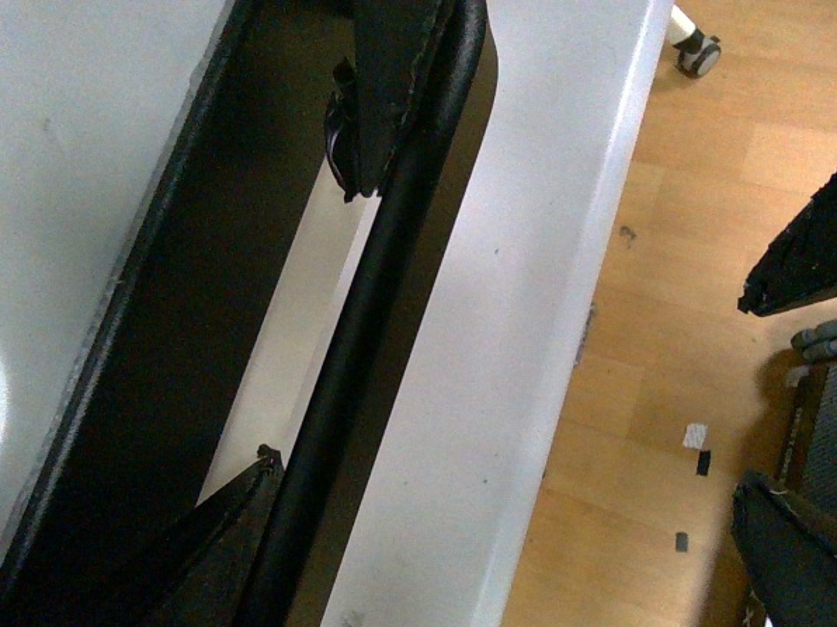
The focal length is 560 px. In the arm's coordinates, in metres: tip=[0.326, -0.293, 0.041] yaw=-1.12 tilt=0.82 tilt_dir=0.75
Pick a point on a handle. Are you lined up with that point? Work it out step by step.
Handle: pixel (368, 330)
Spot straight below the gripper: (607, 486)
Error right in the picture ≈ -0.013 m
Error up in the picture ≈ 0.017 m
Picture right, in the arm's axes = (cos(yaw), sin(yaw)) = (cos(-1.12), sin(-1.12)) = (0.436, -0.900)
Picture up, in the arm's axes = (-sin(yaw), cos(yaw)) = (0.900, 0.436)
Move = error right · picture right + error up · picture up = -0.013 · (0.436, -0.900) + 0.017 · (0.900, 0.436) = (0.010, 0.019) m
Target = tip + move = (0.326, -0.293) + (0.010, 0.019) = (0.336, -0.274) m
Distance to move = √(0.010² + 0.019²) = 0.021 m
Lined up (within 0.02 m)? 0.021 ≥ 0.02, so no
